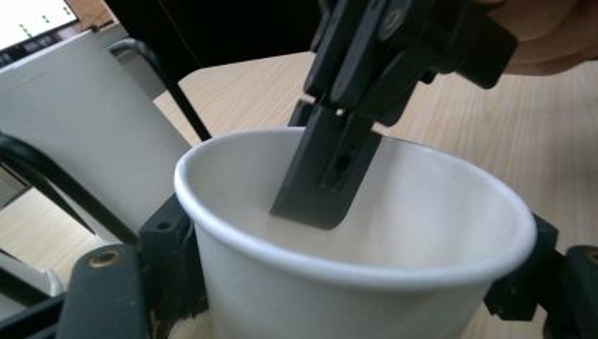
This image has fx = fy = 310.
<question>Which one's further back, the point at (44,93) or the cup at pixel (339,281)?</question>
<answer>point at (44,93)</answer>
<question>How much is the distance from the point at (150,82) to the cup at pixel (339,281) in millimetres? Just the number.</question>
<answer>1790</answer>
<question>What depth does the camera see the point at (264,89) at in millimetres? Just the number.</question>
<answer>412</answer>
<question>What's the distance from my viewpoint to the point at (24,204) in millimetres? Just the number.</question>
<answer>390</answer>
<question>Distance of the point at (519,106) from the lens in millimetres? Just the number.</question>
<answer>223</answer>
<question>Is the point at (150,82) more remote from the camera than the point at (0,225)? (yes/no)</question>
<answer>Yes</answer>
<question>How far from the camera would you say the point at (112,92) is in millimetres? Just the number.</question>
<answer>137</answer>
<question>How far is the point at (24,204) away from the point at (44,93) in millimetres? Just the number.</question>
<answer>377</answer>
